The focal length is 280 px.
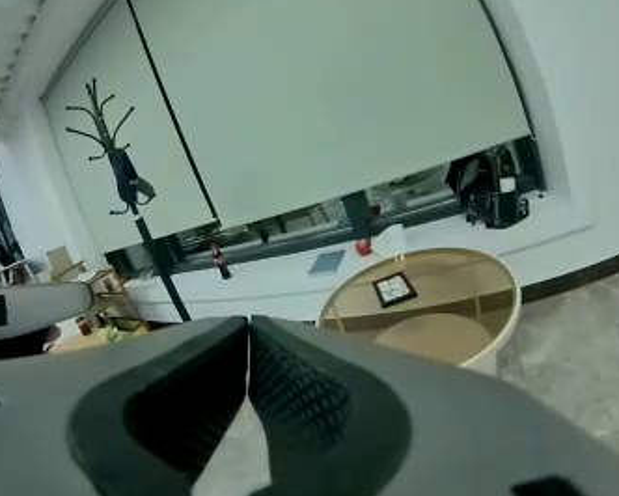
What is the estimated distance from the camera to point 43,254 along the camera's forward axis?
278.7 cm

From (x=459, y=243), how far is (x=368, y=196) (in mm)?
741

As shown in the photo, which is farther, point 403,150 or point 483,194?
point 403,150

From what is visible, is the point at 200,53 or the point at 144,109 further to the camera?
the point at 144,109

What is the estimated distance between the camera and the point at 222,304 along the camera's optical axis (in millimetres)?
1785

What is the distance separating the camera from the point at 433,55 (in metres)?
1.00

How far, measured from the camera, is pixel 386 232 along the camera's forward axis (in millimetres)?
1323

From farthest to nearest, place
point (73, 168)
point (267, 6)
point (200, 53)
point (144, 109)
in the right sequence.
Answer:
point (73, 168)
point (144, 109)
point (200, 53)
point (267, 6)

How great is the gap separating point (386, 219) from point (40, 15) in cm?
301.9

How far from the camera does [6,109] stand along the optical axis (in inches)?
70.31

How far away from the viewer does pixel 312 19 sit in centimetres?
103.9

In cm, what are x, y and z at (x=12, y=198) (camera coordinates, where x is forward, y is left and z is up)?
(265.1, 420.7, 45.9)

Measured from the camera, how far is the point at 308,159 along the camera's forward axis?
138.0cm

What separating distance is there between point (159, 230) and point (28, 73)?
6.654 ft

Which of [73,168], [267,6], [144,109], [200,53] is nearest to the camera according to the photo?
[267,6]

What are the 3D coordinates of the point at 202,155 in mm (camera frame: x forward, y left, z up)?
(1559, 649, 551)

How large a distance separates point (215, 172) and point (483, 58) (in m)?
1.51

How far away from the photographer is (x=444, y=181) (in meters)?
1.70

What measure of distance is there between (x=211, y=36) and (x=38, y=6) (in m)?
1.72

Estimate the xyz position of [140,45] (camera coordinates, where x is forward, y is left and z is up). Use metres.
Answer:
(1.309, 1.084, 1.298)

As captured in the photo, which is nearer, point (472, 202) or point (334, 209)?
point (472, 202)

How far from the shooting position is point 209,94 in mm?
1353

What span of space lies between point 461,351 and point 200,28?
6.379 ft
